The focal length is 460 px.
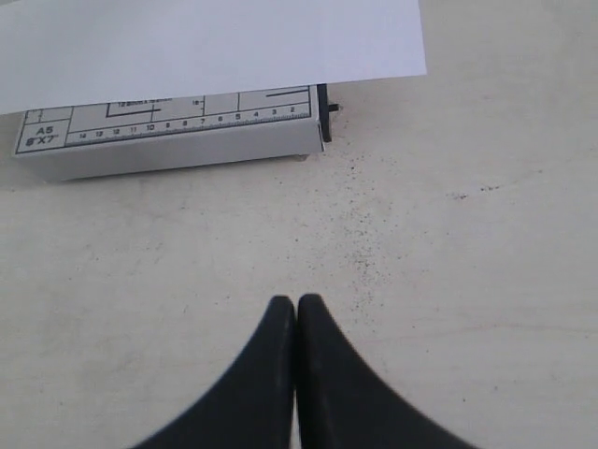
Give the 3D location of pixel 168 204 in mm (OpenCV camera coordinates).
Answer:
(-75, 0, 267)

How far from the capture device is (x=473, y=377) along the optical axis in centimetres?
20.4

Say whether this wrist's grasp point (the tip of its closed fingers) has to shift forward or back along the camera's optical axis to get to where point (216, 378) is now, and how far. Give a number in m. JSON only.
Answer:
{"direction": "forward", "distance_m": 0.101}

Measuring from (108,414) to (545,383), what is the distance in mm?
198

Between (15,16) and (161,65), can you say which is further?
(15,16)

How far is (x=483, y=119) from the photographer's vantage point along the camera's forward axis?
0.26m

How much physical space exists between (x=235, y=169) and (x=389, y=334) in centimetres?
12.5

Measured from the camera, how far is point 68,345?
0.786 ft

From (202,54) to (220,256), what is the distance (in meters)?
0.12

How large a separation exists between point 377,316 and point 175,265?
11.0 centimetres

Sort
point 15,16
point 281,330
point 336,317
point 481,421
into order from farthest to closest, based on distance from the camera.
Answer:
point 15,16
point 336,317
point 481,421
point 281,330

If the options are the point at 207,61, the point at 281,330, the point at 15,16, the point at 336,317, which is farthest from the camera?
the point at 15,16

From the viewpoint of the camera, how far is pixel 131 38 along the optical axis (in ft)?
0.92

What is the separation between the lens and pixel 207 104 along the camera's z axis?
0.25 metres

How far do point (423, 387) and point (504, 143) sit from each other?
0.439ft

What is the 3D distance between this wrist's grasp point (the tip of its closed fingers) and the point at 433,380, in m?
0.11

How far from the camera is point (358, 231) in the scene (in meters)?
0.24

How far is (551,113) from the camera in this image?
25.2 cm

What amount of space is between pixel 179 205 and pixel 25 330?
0.10m

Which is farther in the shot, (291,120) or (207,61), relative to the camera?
(207,61)

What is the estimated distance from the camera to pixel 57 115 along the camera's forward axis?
10.30 inches

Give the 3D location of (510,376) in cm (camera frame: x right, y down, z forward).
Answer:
(9.2, 7.4, 20.1)

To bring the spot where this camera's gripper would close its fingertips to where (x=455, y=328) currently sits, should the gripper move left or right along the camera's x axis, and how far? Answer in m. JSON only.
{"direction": "right", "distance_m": 0.073}

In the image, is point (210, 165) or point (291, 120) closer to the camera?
point (291, 120)

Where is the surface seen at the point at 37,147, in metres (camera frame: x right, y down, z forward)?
(-0.142, -0.031, 0.253)

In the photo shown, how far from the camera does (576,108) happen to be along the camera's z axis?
251 millimetres

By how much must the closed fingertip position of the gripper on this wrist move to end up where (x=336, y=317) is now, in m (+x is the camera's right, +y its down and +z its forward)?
(0.020, 0.023, 0.104)
